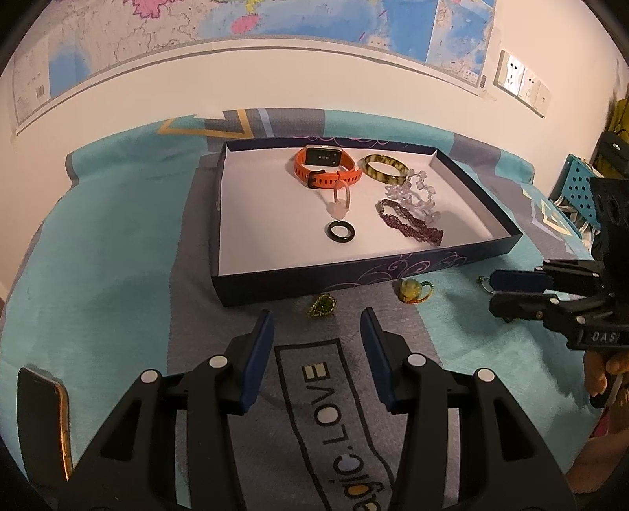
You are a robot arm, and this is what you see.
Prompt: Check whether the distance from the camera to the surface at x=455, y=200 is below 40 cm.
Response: Yes.

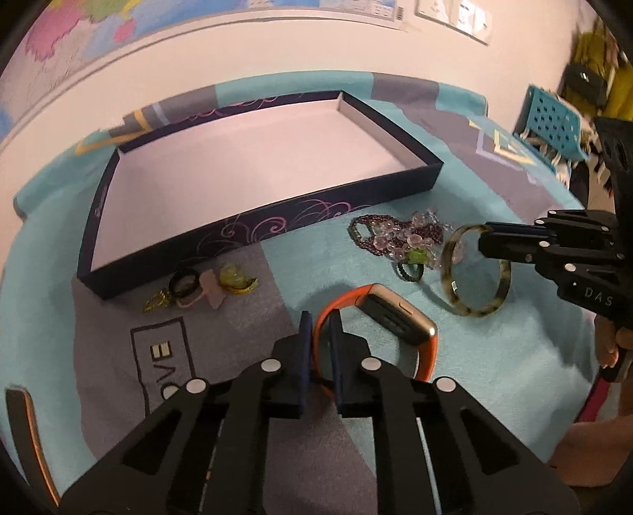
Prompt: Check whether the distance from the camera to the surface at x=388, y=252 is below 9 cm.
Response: No.

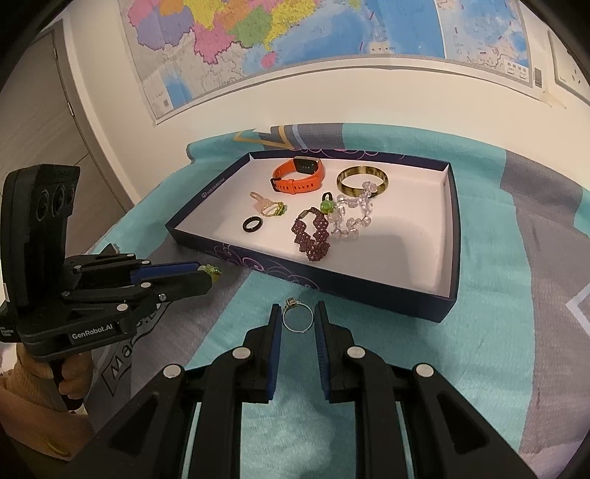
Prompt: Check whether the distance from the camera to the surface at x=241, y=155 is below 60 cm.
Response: Yes.

